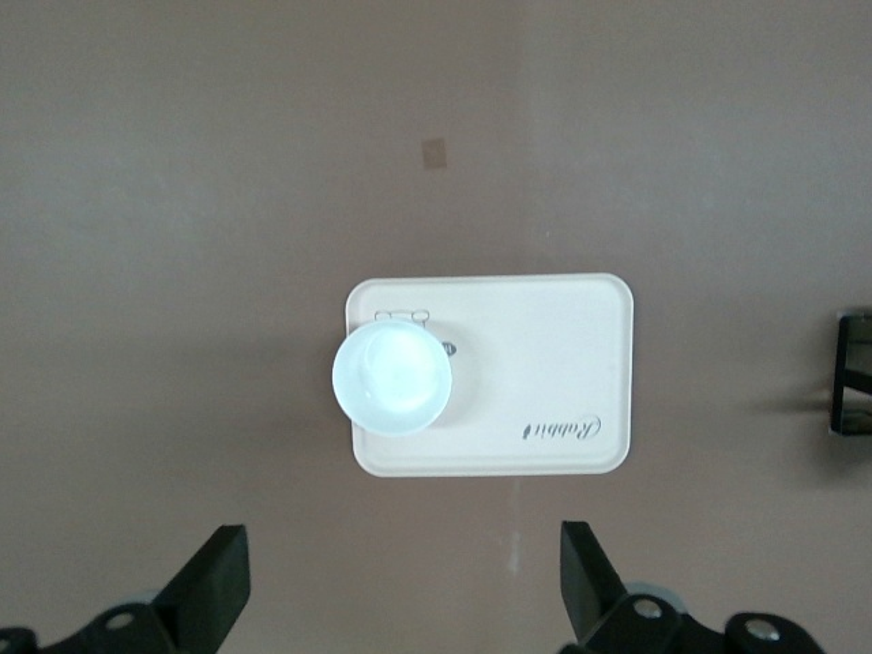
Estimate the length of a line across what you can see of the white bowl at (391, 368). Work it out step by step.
Real span ≈ 12.0 cm
Opposite edges: (333, 377), (451, 377)
Span in the image = 451 - 333 = 118 px
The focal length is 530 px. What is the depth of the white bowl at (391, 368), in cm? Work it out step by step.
Depth = focal length · real span / span in the image = 530 · 12.0 / 118 = 53.9 cm
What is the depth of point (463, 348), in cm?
57.5
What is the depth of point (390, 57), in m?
0.533
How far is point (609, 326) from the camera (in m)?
0.566
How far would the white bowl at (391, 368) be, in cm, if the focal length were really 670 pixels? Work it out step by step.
Depth = focal length · real span / span in the image = 670 · 12.0 / 118 = 68.1 cm
